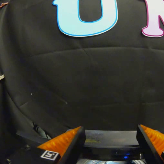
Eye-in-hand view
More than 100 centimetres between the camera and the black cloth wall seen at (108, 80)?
nope
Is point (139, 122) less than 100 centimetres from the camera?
yep
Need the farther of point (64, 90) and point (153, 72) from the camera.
point (64, 90)
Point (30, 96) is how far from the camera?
roughly 67.6 centimetres
